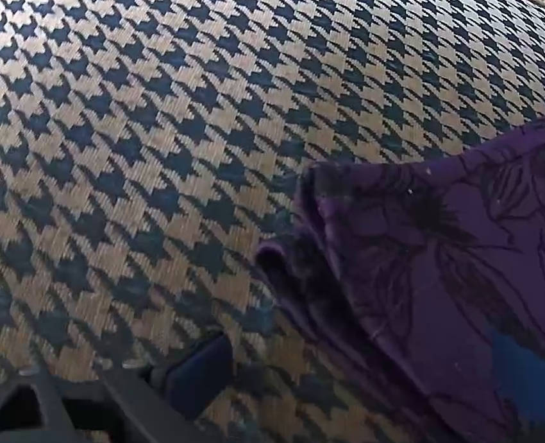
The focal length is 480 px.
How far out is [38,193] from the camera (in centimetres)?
19.8

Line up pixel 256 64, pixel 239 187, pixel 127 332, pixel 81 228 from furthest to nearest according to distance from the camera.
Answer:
pixel 256 64 → pixel 239 187 → pixel 81 228 → pixel 127 332

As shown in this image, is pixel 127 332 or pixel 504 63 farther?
pixel 504 63

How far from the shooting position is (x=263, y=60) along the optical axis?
27.5 cm

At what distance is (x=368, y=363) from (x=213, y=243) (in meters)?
0.08

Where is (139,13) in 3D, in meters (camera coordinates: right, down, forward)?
(-0.092, -0.134, 0.283)

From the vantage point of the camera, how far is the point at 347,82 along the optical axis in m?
0.28

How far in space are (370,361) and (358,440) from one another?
31 mm

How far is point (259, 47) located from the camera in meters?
0.28

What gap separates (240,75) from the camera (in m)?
0.26

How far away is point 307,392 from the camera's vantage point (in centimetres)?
16.9

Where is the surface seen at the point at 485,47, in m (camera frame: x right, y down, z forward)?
(0.159, -0.137, 0.322)

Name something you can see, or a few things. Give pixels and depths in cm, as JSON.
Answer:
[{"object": "houndstooth cover", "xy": [102, 104], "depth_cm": 23.6}]

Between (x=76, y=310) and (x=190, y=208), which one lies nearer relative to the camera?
(x=76, y=310)

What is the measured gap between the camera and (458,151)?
258 mm

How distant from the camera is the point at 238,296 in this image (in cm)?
18.9
